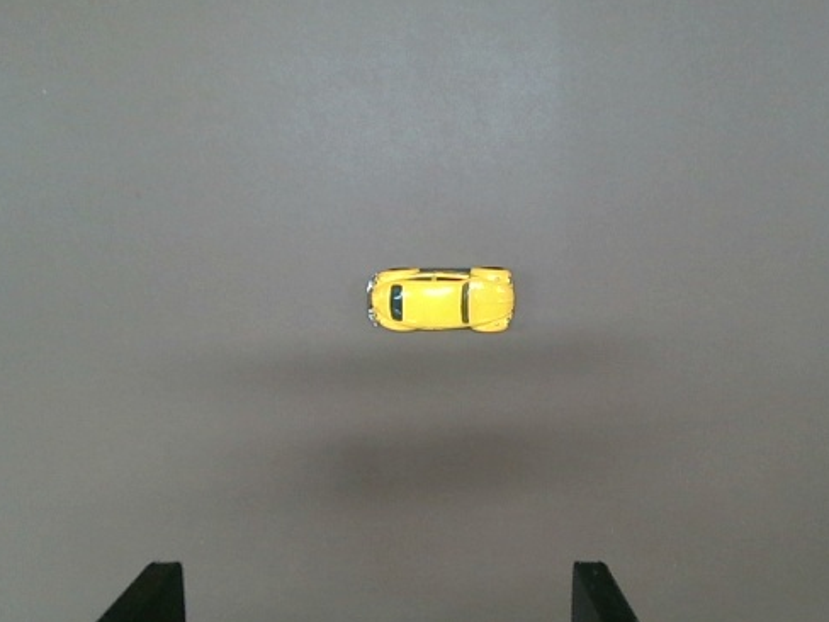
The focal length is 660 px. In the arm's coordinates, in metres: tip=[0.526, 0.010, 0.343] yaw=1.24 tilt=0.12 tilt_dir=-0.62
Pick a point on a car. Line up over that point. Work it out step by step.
Car: pixel (406, 298)
Where the gripper would land: (422, 322)
Gap right in the picture ≈ -0.011 m
Gap up in the picture ≈ 0.019 m
Picture right, in the arm's axes = (cos(yaw), sin(yaw)) = (cos(1.24), sin(1.24)) = (0.325, 0.946)
Picture up, in the arm's axes = (-sin(yaw), cos(yaw)) = (-0.946, 0.325)
Move = gap right × picture right + gap up × picture up = -0.011 × (0.325, 0.946) + 0.019 × (-0.946, 0.325) = (-0.022, -0.004) m
Goal = tip + move = (0.526, 0.010) + (-0.022, -0.004) = (0.504, 0.006) m
Length of the move = √((-0.022)² + (-0.004)²) = 0.022 m
Lined up already (within 0.02 m)? 0.022 ≥ 0.02, so no
